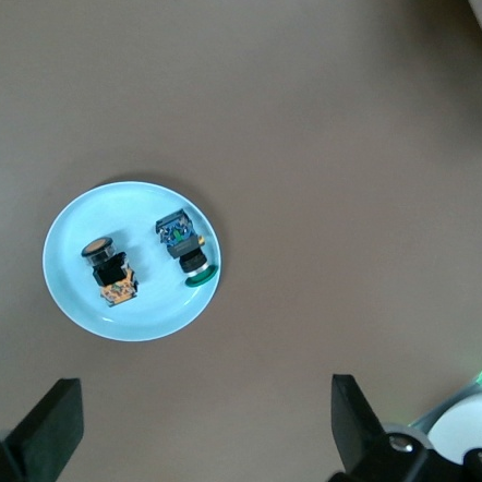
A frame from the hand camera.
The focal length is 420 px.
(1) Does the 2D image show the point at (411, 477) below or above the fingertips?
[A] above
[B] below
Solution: B
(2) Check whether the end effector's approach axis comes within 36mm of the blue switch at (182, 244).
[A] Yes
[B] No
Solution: B
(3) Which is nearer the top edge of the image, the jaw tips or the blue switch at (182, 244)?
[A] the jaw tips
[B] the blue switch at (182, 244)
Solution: B
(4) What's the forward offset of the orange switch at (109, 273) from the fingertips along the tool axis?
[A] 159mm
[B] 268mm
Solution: B
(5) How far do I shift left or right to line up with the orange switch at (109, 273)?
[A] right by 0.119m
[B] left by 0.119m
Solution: B
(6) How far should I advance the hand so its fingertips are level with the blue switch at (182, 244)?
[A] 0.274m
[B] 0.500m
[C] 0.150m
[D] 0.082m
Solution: A
